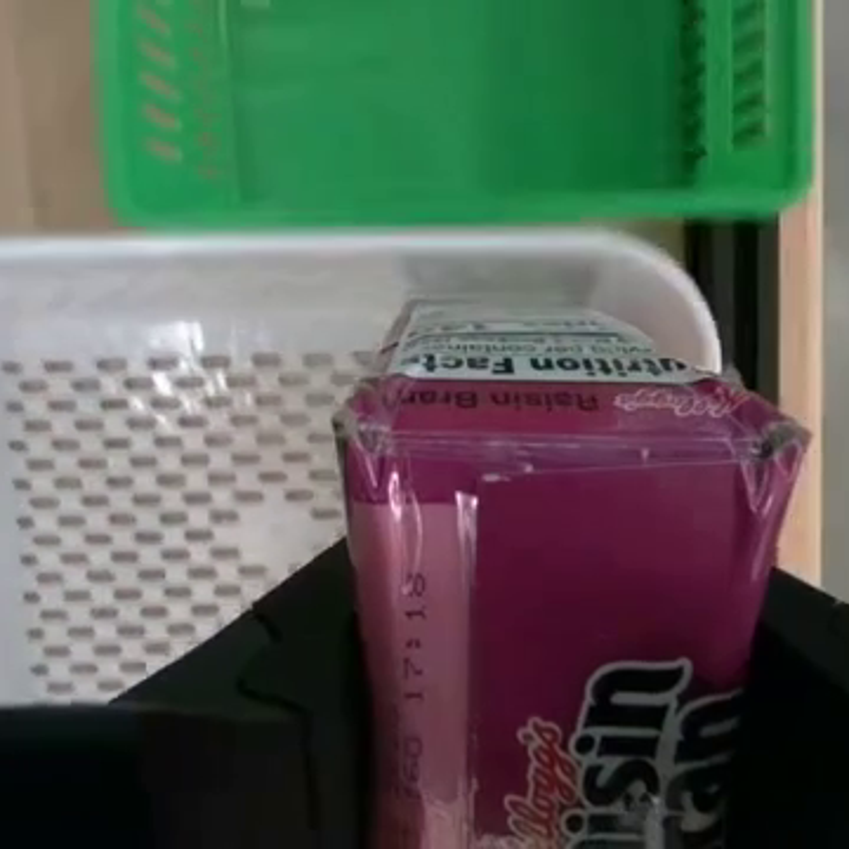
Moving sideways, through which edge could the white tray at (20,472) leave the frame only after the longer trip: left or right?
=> right
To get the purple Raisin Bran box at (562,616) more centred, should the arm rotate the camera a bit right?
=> yes
